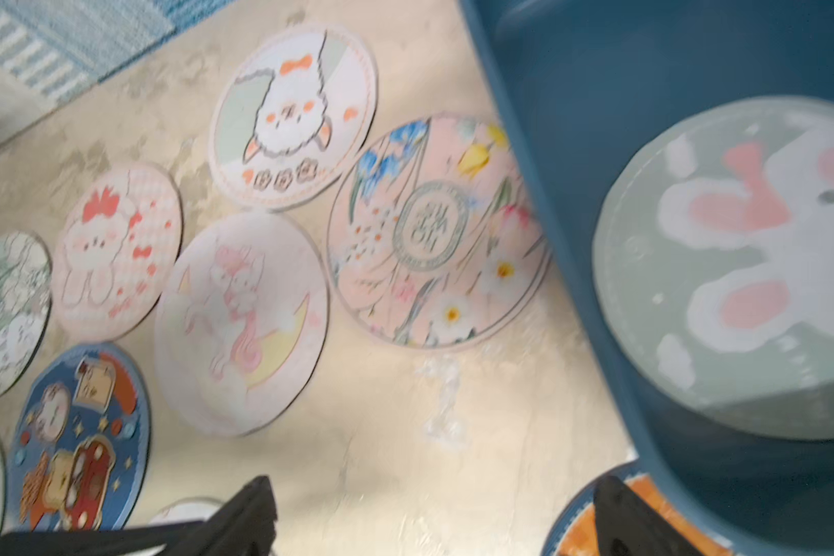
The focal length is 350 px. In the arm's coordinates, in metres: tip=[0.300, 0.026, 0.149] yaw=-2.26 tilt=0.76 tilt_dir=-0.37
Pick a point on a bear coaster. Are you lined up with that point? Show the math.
Bear coaster: pixel (577, 548)
Going straight down, the gripper lands at: (496, 444)
Gap right in the picture ≈ 0.043 m
Gap up in the picture ≈ -0.051 m
Picture right, in the arm's axes = (cos(yaw), sin(yaw)) = (cos(-2.26), sin(-2.26)) = (-0.636, -0.772)
Picture up, in the arm's axes = (-sin(yaw), cos(yaw)) = (0.772, -0.636)
Move = gap right × picture right + gap up × picture up = 0.043 × (-0.636, -0.772) + (-0.051) × (0.772, -0.636) = (-0.067, -0.001) m
Goal = tip + move = (0.300, 0.026) + (-0.067, -0.001) = (0.233, 0.025) m
Distance to move = √((-0.067)² + (-0.001)²) = 0.067 m
Lined up (within 0.02 m)? 0.067 ≥ 0.02, so no
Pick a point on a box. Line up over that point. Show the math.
Box: pixel (615, 106)
Going straight down, the gripper lands at: (496, 444)
Gap right in the picture ≈ 0.088 m
Gap up in the picture ≈ 0.206 m
Picture right, in the arm's axes = (cos(yaw), sin(yaw)) = (cos(-2.26), sin(-2.26)) = (-0.636, -0.772)
Picture up, in the arm's axes = (-sin(yaw), cos(yaw)) = (0.772, -0.636)
Move = gap right × picture right + gap up × picture up = 0.088 × (-0.636, -0.772) + 0.206 × (0.772, -0.636) = (0.103, -0.199) m
Goal = tip + move = (0.300, 0.026) + (0.103, -0.199) = (0.403, -0.173) m
Distance to move = √(0.103² + (-0.199)²) = 0.224 m
Lined up to begin with (within 0.02 m)? 0.224 ≥ 0.02, so no
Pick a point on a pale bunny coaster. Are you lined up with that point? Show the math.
Pale bunny coaster: pixel (774, 266)
Going straight down, the gripper lands at: (496, 444)
Gap right in the picture ≈ 0.158 m
Gap up in the picture ≈ 0.095 m
Picture right, in the arm's axes = (cos(yaw), sin(yaw)) = (cos(-2.26), sin(-2.26)) = (-0.636, -0.772)
Picture up, in the arm's axes = (-sin(yaw), cos(yaw)) = (0.772, -0.636)
Move = gap right × picture right + gap up × picture up = 0.158 × (-0.636, -0.772) + 0.095 × (0.772, -0.636) = (-0.027, -0.182) m
Goal = tip + move = (0.300, 0.026) + (-0.027, -0.182) = (0.273, -0.156) m
Distance to move = √((-0.027)² + (-0.182)²) = 0.184 m
Lined up (within 0.02 m)? 0.184 ≥ 0.02, so no
